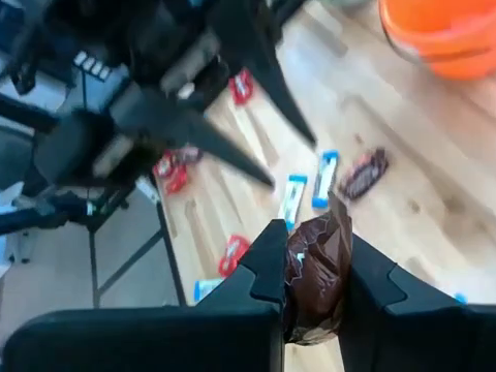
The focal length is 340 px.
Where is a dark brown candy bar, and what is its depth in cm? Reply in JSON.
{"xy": [361, 179], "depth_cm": 49.2}
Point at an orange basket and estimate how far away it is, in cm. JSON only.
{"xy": [457, 34], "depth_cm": 34.8}
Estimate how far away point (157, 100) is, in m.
0.168
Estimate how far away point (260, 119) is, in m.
0.693
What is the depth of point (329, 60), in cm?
63.2
